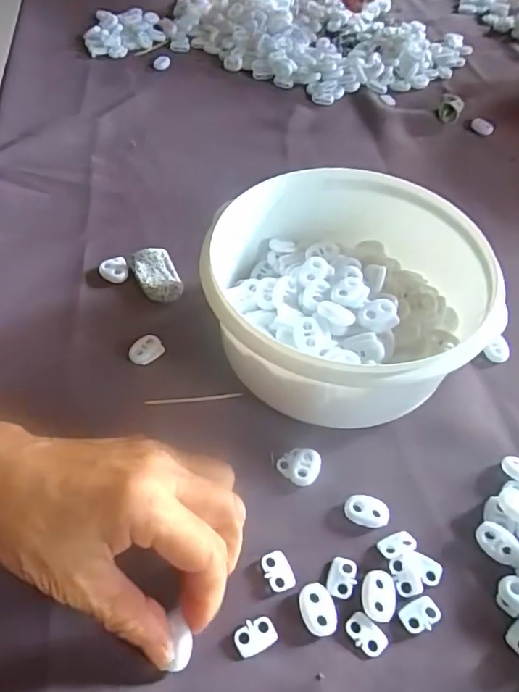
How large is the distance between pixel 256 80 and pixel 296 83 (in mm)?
45

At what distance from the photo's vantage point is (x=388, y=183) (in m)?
0.333

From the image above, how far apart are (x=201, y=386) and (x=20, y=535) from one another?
0.140 m

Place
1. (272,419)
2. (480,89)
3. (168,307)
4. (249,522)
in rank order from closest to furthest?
(249,522) < (272,419) < (168,307) < (480,89)

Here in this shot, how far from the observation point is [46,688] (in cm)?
22.1

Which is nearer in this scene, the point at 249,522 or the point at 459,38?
the point at 249,522

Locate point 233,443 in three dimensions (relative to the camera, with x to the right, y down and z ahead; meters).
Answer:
(-0.015, 0.057, 0.303)

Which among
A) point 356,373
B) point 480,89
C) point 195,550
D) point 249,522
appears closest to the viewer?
point 195,550

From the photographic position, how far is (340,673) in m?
0.229

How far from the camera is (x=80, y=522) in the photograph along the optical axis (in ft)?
0.667

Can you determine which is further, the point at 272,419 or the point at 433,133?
the point at 433,133

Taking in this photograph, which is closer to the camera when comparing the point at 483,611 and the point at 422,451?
the point at 483,611

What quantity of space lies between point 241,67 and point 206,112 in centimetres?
9.4

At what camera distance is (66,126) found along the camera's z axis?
492mm

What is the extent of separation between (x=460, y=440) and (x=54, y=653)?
0.778 ft

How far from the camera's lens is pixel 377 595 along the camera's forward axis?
0.249m

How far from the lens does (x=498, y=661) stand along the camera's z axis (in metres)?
0.236

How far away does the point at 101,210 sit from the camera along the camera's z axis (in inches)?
16.54

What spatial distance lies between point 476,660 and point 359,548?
6.9 centimetres

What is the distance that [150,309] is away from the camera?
356 millimetres

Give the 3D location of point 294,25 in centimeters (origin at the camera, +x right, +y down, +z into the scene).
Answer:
(4.1, -37.4, 61.2)

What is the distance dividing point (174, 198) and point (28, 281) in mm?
136

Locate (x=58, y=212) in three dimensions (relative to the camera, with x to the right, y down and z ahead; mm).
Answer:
(-161, -107, 416)
